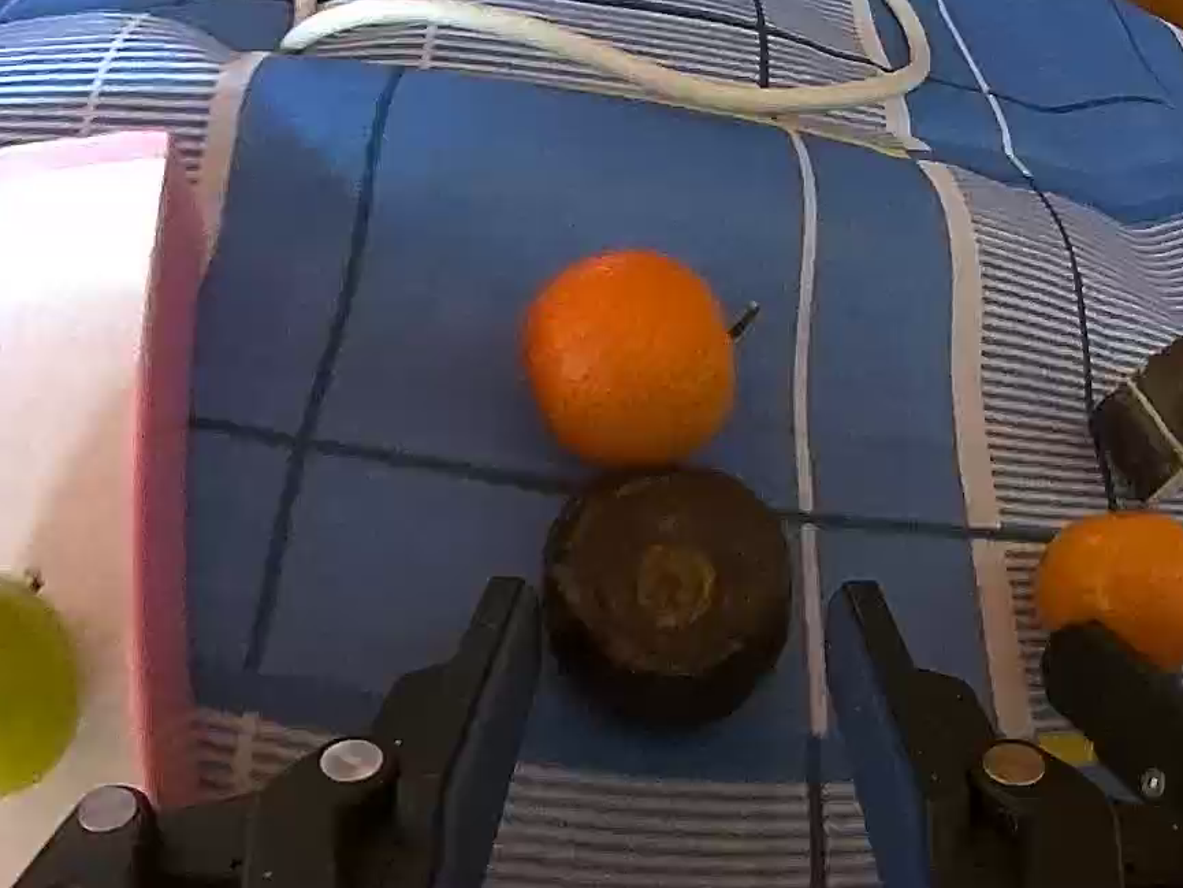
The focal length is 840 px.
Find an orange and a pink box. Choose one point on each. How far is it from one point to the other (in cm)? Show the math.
Orange: at (632, 353), depth ≈ 13.2 cm
Pink box: at (164, 303), depth ≈ 12.1 cm
Difference across the image ≈ 7.9 cm
Depth difference = 13.2 − 12.1 = 1.1 cm
Distance = √(difference across the image² + depth difference²) = √(7.9² + 1.1²) = 8.0 cm
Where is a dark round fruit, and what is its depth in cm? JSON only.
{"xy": [670, 590], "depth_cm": 12.1}
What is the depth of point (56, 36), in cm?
16.1
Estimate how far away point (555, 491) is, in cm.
14.7
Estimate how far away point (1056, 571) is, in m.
0.145
